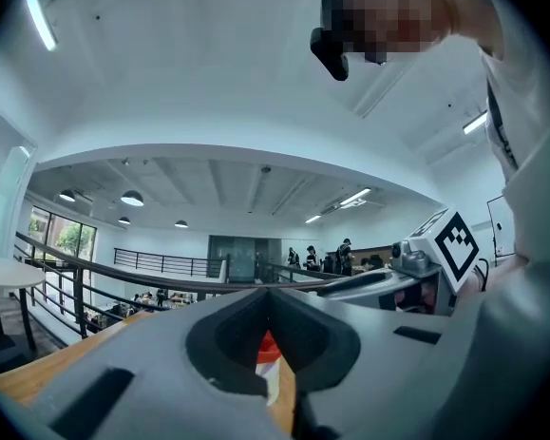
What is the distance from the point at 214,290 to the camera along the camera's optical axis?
94.1 cm

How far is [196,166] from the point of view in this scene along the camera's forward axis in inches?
151.36

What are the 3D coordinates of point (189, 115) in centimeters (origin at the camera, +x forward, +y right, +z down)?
(118.7, -91.3, -114.4)

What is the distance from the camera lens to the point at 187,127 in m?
1.14

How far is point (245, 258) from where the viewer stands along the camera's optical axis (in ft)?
20.98

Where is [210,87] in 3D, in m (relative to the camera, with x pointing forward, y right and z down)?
(1.350, -0.816, -1.737)

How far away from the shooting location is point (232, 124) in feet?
4.20

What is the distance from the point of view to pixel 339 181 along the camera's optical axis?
4367mm

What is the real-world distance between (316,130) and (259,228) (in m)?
5.22

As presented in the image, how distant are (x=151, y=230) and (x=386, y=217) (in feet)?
31.99

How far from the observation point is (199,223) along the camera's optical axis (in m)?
5.84

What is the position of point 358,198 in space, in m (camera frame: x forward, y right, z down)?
(4.157, 2.625, -0.674)

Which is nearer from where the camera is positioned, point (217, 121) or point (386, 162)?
point (217, 121)

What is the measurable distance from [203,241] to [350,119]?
6.58 m

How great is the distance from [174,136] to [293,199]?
489.7 centimetres

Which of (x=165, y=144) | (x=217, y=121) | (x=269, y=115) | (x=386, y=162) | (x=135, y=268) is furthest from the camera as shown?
(x=135, y=268)

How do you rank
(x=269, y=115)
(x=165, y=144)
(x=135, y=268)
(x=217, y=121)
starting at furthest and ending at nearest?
(x=135, y=268) > (x=269, y=115) > (x=217, y=121) > (x=165, y=144)

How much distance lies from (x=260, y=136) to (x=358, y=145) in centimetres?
140.0

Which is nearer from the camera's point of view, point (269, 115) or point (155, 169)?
point (269, 115)

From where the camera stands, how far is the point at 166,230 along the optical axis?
5.55 meters

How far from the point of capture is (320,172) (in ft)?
5.29

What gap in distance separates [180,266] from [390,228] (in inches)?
340.84

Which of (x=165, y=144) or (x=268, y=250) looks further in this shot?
(x=268, y=250)
